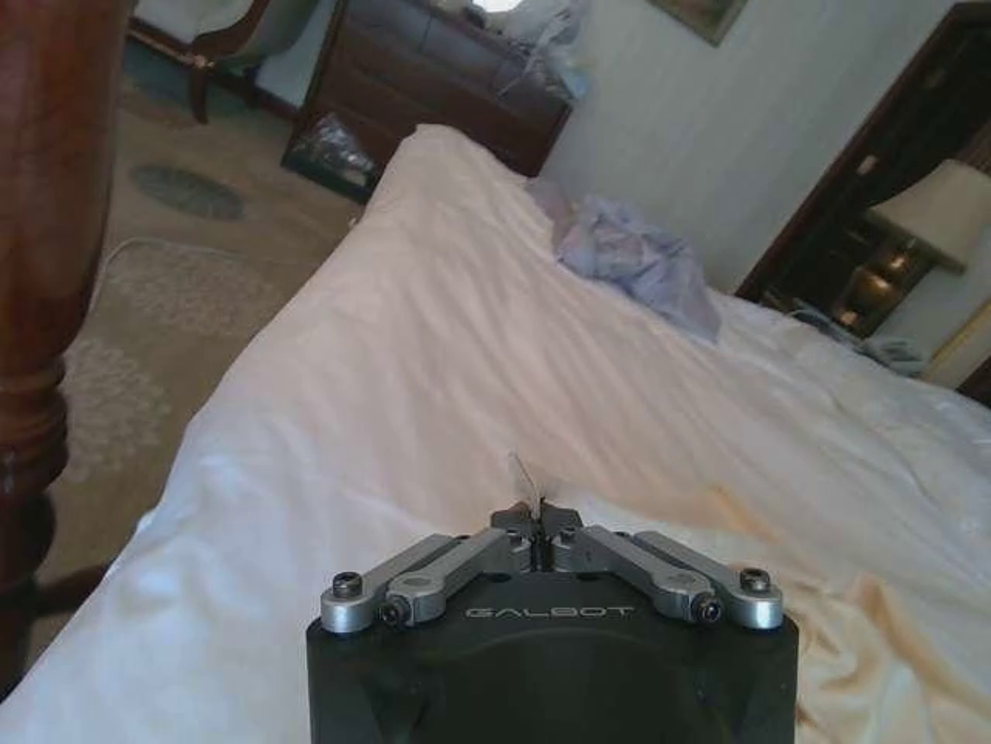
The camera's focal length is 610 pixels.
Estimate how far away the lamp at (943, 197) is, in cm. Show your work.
Real span ≈ 33.4 cm
Edge pixels: (913, 245), (964, 165)
Apparent span = sqrt((964 - 913)^2 + (245 - 165)^2) = 95 px
Distance = focal length * real span / apparent span = 610 * 33.4 / 95 = 214.5 cm
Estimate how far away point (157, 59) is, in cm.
286.4
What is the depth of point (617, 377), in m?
0.77
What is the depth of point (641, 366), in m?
0.84
